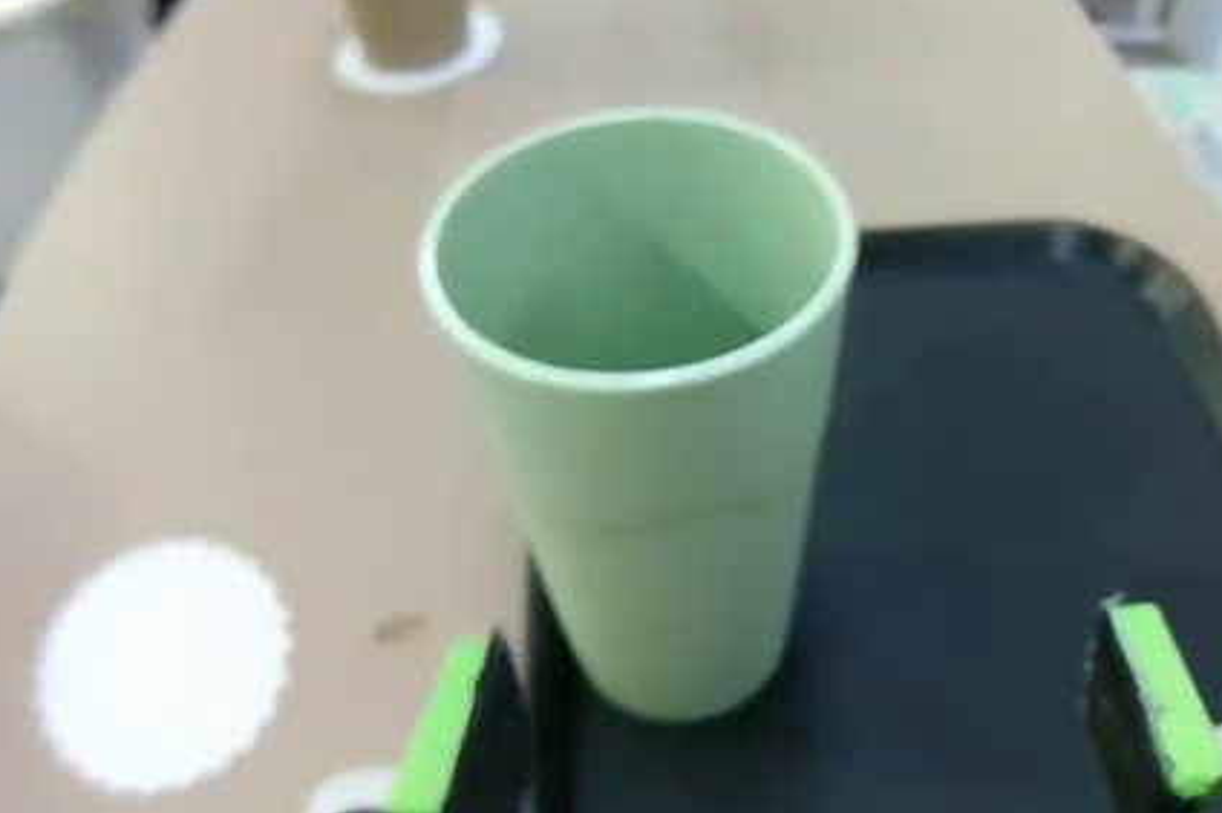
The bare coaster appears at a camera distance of 0.302 m.
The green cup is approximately 0.073 m in width.
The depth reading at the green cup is 0.180 m.
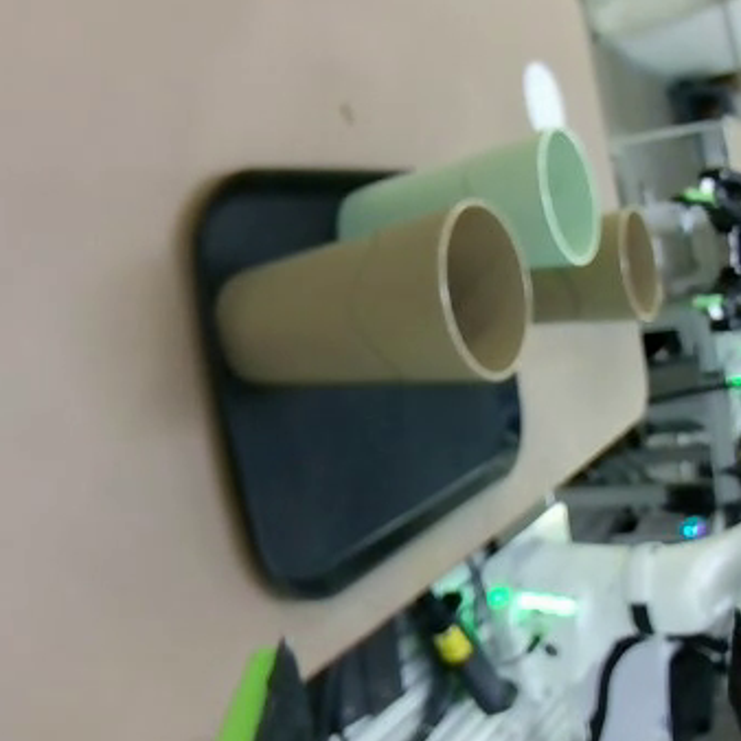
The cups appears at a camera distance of 0.362 m.
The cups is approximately 0.074 m in width.
